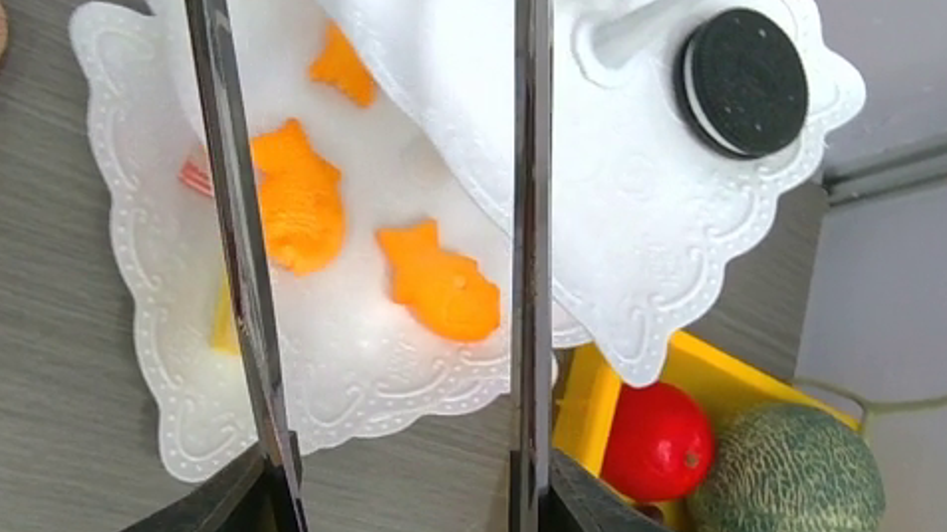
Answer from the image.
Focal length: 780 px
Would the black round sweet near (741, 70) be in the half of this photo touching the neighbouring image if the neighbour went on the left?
no

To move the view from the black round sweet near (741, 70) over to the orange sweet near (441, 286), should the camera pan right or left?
left

